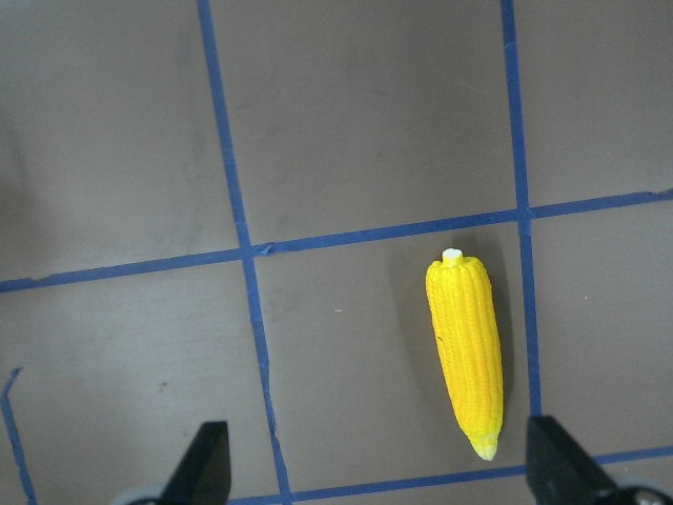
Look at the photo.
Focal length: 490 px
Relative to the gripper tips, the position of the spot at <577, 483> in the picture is lower.
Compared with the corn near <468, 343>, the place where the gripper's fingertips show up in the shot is lower.
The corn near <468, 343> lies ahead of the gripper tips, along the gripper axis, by 218 millimetres.
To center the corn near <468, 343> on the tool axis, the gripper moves 87 millimetres to the right and 34 millimetres down.
